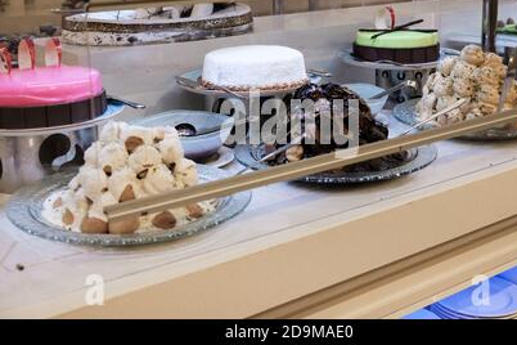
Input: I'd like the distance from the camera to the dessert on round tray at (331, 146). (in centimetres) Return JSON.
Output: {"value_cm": 186.8}
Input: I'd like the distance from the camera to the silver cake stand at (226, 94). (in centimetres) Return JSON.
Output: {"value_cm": 204.1}
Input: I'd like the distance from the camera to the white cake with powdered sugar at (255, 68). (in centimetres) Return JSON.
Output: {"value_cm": 206.4}
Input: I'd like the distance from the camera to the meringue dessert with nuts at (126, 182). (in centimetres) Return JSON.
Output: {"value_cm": 166.2}
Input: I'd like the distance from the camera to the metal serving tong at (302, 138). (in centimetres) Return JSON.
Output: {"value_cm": 187.4}
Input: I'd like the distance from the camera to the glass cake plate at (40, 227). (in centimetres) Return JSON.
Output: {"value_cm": 165.6}
